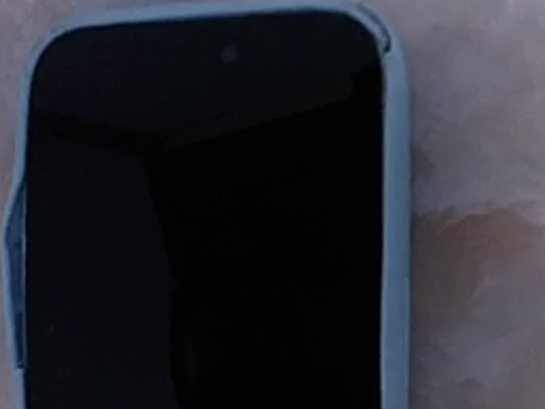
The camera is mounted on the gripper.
> How far does the camera sit from the surface at (x=102, y=367), in inches?
I'd say 5.3 inches.
> How far does the camera sit from the surface at (x=507, y=157), in inches?
I'd say 4.9 inches.
> How far does the camera sit from the surface at (x=338, y=68), in inches?
I'd say 4.8 inches.
> How far does the camera sit from the surface at (x=22, y=261), in inches?
I'd say 5.6 inches.
> How far does the camera sit from the surface at (x=412, y=41), in inches?
I'd say 5.2 inches.
> How far does the camera sit from the surface at (x=47, y=187), in inches?
I'd say 5.5 inches.
